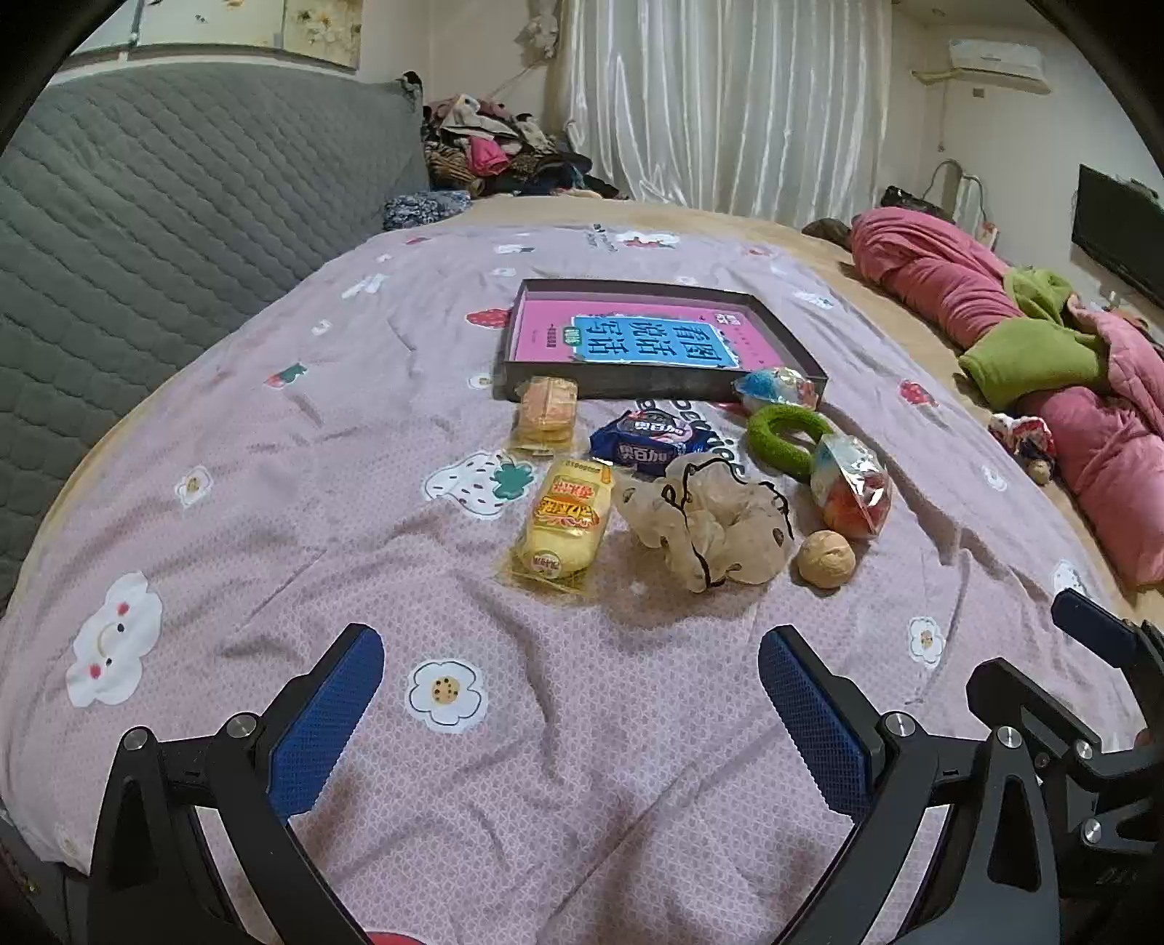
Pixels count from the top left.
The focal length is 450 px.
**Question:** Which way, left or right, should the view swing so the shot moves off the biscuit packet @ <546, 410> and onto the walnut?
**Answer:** right

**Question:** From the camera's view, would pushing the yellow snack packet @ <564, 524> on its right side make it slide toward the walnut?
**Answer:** no

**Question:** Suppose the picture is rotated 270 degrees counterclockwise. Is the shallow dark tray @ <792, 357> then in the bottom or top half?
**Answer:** bottom

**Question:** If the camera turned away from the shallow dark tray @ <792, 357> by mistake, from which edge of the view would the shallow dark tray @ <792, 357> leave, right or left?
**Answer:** right

